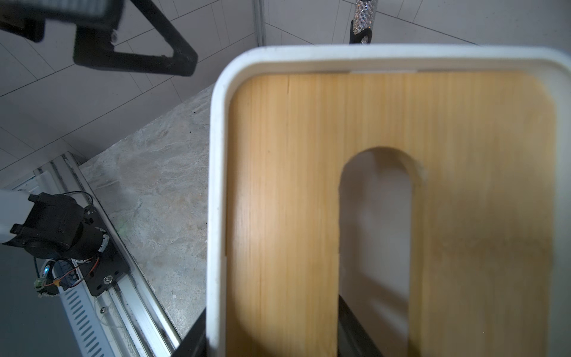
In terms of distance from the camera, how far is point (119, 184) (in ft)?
1.701

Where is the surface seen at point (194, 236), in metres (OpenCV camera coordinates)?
(-0.182, 0.097, 0.443)

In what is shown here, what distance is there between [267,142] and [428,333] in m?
0.095

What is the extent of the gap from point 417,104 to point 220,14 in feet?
2.628

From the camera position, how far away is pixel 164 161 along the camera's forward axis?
550 mm

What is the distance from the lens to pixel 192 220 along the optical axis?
1.512 ft

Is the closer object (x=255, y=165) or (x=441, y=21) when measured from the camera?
(x=255, y=165)

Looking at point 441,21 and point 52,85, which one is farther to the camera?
point 52,85

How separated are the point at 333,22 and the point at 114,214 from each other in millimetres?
746

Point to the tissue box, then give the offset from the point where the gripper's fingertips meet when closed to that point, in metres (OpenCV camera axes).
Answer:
(277, 216), offset (0.000, -0.041, -0.015)

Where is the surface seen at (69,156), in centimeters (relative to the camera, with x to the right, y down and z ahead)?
(-58.9, -9.0, 56.9)

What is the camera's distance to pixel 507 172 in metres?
0.080

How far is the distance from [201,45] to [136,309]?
2.360ft

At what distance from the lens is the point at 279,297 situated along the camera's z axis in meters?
0.078

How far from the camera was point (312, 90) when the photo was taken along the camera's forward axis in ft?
0.263

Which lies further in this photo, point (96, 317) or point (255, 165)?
point (96, 317)

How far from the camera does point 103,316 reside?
1.224 feet

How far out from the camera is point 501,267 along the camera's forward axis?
0.079 m
